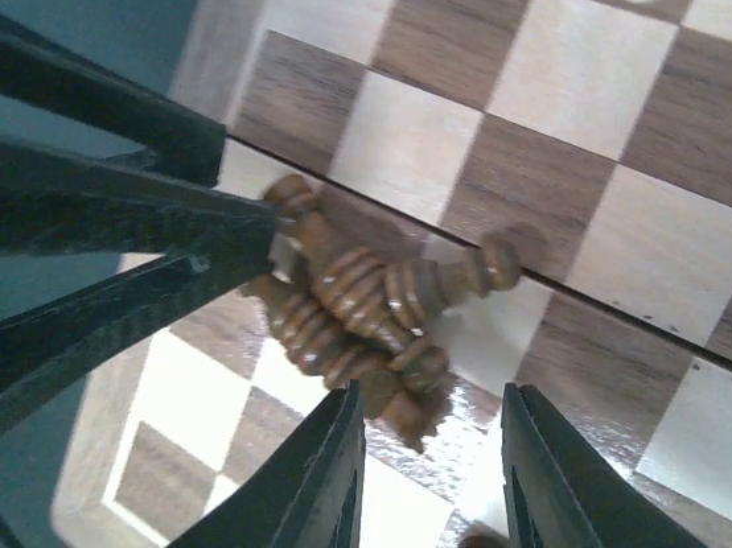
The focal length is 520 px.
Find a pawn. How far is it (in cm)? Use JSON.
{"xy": [424, 287], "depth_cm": 10.8}
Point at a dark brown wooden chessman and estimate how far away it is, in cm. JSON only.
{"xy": [348, 274], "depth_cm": 11.3}
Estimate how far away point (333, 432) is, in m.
0.072
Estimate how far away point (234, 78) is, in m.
0.135
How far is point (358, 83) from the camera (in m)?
0.125
